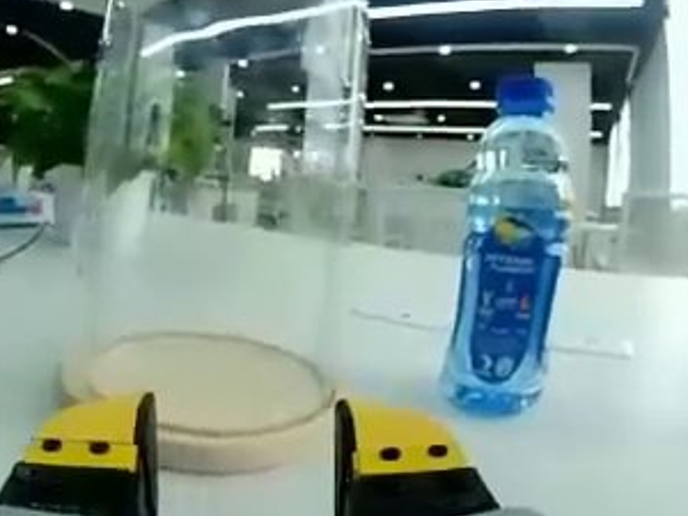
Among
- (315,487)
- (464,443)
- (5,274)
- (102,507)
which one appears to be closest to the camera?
(102,507)

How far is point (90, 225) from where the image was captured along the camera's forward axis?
217 mm

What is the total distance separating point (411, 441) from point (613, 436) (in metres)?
0.230

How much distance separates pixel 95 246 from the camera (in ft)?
0.722

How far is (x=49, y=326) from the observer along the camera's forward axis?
331 millimetres

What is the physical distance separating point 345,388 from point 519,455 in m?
0.127

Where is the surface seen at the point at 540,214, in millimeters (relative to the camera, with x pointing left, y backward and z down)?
(-116, -268, -21)

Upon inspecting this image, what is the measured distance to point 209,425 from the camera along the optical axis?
0.212 metres

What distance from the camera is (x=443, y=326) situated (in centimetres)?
49.2

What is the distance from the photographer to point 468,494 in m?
0.076

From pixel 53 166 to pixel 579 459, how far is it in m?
0.682

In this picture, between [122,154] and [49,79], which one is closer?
[122,154]

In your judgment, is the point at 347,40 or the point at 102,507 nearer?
the point at 102,507

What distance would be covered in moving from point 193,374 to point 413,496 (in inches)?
8.45

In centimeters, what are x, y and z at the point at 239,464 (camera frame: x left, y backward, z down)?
(4.2, -20.4, 9.6)

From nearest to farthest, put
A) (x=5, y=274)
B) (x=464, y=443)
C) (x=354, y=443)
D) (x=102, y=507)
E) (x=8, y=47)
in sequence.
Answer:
(x=102, y=507) → (x=354, y=443) → (x=464, y=443) → (x=5, y=274) → (x=8, y=47)

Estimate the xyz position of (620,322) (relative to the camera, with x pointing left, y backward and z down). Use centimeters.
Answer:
(-33.7, -51.8, 9.2)

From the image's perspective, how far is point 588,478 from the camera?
20.6 cm

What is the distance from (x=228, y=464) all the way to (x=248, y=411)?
37mm

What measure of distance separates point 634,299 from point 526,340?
510 millimetres

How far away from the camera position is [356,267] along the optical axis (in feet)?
2.677

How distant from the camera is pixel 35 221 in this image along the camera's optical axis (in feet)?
2.460

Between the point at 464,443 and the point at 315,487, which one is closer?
the point at 315,487
